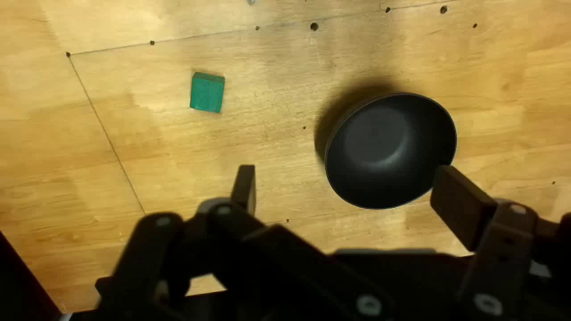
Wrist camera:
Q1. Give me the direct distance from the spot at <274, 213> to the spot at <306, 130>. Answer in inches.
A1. 5.6 in

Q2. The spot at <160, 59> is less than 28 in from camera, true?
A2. yes

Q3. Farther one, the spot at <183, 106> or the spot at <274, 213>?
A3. the spot at <274, 213>

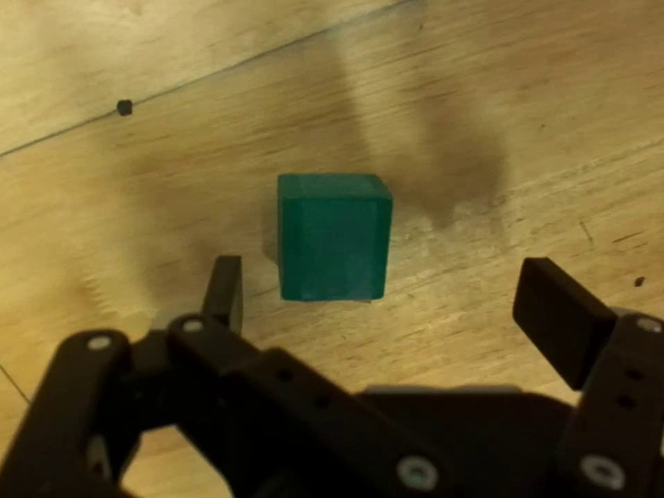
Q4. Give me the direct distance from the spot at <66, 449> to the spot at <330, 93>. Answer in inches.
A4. 5.2 in

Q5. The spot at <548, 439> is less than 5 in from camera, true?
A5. yes

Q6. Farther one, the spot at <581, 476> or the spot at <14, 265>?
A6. the spot at <14, 265>

